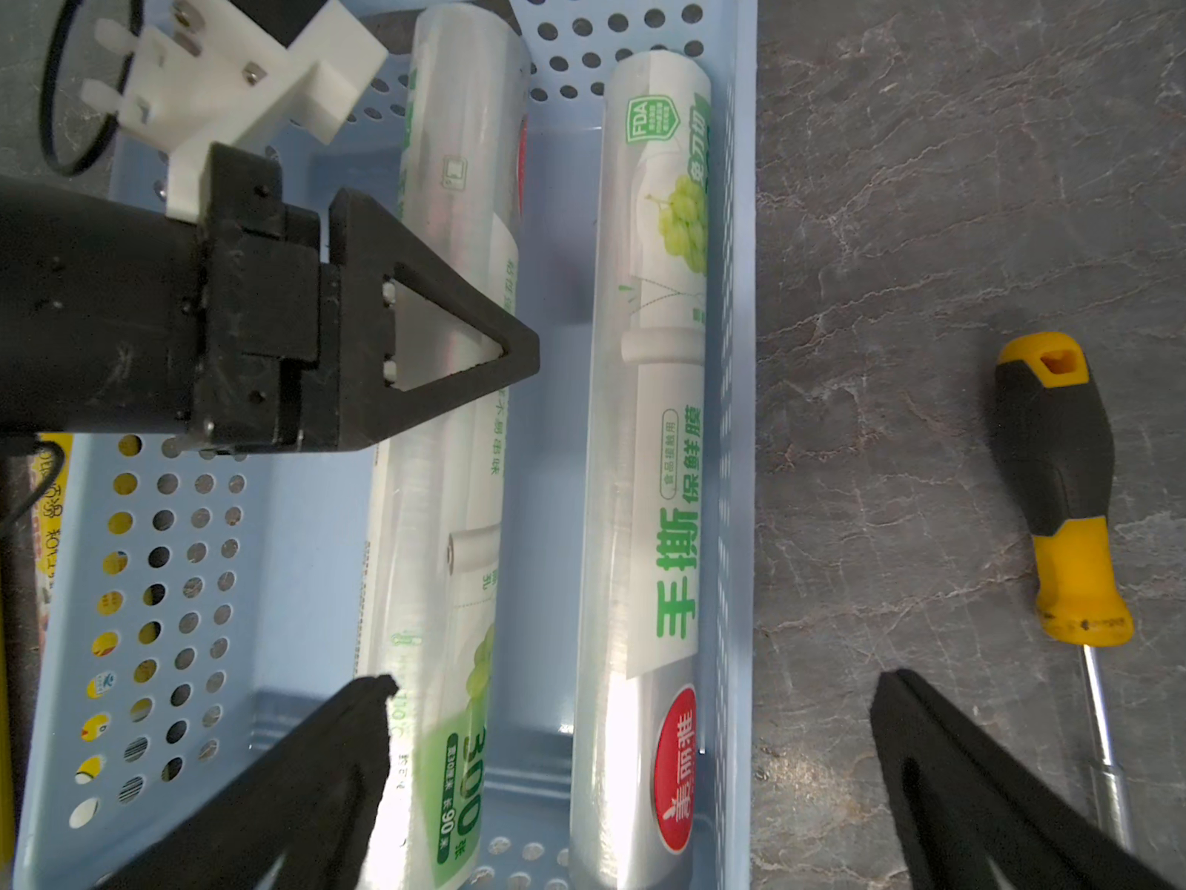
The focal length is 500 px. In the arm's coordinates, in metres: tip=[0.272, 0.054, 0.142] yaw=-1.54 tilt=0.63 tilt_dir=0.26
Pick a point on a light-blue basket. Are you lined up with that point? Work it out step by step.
Light-blue basket: at (285, 545)
Going straight down, the gripper lands at: (672, 618)
Gap right in the image ≈ -0.209 m
Gap up in the image ≈ 0.018 m
Image right, in the arm's axes = (cos(yaw), sin(yaw)) = (cos(-1.54), sin(-1.54)) = (0.031, -1.000)
Image up, in the arm's axes = (-sin(yaw), cos(yaw)) = (1.000, 0.031)
Move = gap right · image right + gap up · image up = -0.209 · (0.031, -1.000) + 0.018 · (1.000, 0.031) = (0.012, 0.210) m
Target = tip + move = (0.272, 0.054) + (0.012, 0.210) = (0.284, 0.264) m
Length of the move = √(0.012² + 0.210²) = 0.210 m
Lined up (within 0.02 m)? 0.210 ≥ 0.02, so no
